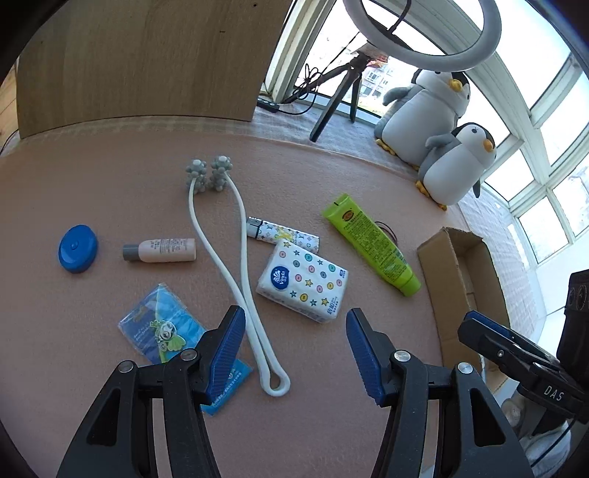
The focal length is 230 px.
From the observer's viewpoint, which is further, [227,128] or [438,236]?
[227,128]

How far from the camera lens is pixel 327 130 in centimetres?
40.8

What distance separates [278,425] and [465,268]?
0.423 m

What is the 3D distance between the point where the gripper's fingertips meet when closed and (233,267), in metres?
0.103

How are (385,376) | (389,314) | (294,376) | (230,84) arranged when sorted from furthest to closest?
(230,84), (389,314), (294,376), (385,376)

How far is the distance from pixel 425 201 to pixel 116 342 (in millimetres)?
540

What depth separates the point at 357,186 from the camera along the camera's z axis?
1.123 feet

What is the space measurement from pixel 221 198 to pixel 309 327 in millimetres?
168

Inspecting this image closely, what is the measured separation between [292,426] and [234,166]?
300mm

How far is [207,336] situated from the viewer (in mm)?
93

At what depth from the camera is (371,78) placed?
1.320 ft

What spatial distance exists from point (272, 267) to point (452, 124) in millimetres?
506

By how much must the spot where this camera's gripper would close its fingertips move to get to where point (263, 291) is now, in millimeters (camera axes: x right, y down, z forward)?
(-28, 1, 65)

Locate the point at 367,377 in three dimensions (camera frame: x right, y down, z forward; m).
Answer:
(0.028, 0.050, 0.076)

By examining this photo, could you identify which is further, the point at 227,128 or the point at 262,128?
the point at 262,128

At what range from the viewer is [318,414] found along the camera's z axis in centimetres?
16.9

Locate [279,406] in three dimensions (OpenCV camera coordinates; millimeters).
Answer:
(-14, 136, 164)

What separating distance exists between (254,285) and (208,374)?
0.141m

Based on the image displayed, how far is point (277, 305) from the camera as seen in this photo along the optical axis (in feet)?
0.688

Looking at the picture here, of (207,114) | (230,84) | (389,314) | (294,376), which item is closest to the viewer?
(294,376)

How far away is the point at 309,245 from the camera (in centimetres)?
24.2

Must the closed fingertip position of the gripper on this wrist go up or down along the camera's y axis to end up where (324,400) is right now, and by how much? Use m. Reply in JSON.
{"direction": "down", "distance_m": 0.105}

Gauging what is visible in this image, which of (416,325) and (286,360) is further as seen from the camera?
(416,325)

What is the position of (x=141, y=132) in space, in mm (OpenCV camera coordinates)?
(-233, -180, 249)

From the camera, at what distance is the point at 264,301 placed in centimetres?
20.7

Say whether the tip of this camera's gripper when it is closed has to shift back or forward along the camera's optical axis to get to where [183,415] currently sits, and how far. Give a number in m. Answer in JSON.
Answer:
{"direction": "back", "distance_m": 0.084}

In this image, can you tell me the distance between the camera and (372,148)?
0.442 m
